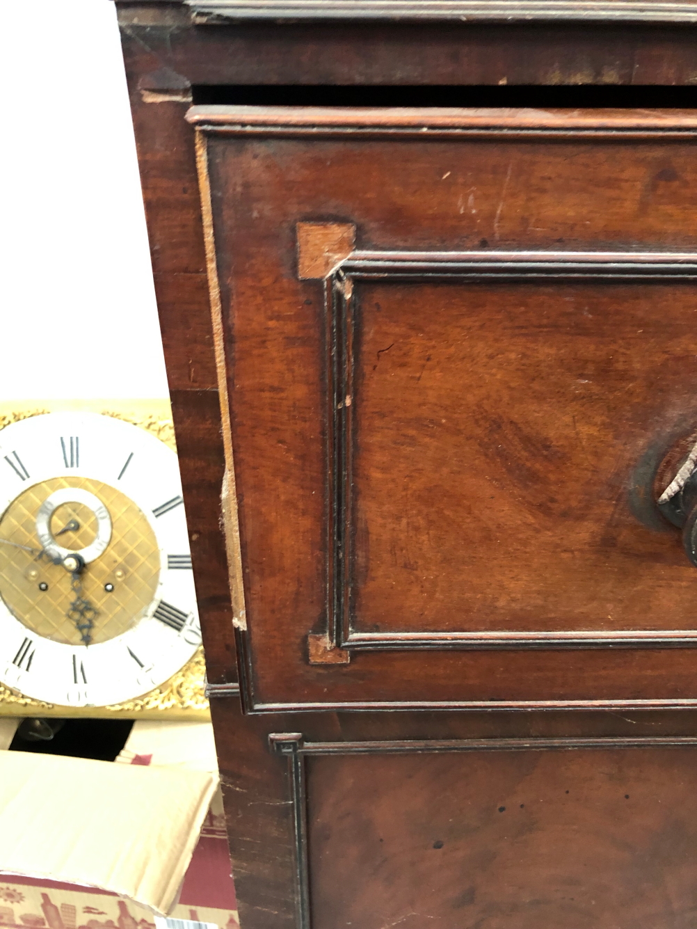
Prompt: Looking at this picture, how long is the clock hour hand at 80,604? (Unit: millimeters)
Response: It measures roughly 85 mm.

